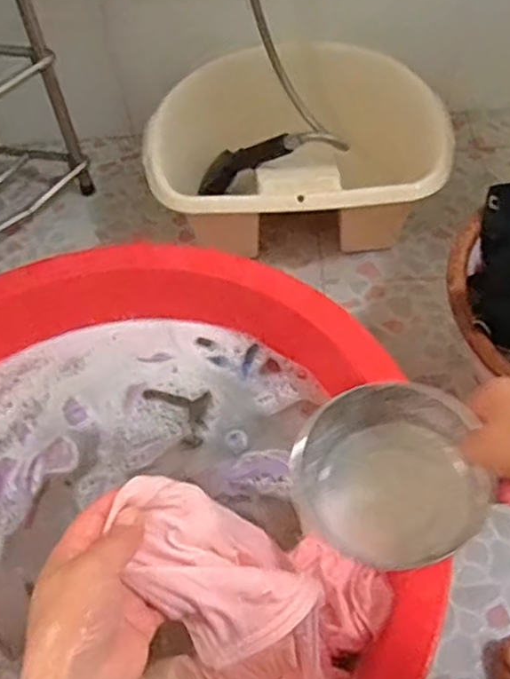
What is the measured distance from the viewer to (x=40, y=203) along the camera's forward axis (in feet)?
3.888

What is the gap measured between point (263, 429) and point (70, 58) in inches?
29.01

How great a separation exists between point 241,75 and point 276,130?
0.317ft

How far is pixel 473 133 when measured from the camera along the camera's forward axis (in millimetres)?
1213

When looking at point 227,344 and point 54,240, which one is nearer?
point 227,344

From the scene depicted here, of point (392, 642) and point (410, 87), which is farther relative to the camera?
point (410, 87)

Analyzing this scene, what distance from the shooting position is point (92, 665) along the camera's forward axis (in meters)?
0.325

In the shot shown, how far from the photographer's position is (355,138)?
1.173 m

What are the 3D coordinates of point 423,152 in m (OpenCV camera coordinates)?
(0.266, -0.295, 1.089)

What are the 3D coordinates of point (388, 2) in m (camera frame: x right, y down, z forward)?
(0.211, -0.532, 1.101)

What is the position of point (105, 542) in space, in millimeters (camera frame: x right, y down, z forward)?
(-83, 112, 364)

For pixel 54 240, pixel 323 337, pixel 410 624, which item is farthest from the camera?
pixel 54 240

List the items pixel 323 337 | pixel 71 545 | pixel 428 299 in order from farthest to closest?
pixel 428 299, pixel 323 337, pixel 71 545

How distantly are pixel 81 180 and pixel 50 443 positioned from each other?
22.21 inches

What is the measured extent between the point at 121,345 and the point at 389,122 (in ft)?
1.883

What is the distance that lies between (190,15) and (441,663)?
100.8cm

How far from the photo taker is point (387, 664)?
1.918 feet

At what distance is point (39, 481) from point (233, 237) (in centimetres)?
46.5

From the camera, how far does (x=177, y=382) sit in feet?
2.804

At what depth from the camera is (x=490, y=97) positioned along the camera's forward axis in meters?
1.225

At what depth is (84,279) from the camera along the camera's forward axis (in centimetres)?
87.9

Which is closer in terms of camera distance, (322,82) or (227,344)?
(227,344)

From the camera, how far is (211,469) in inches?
30.86
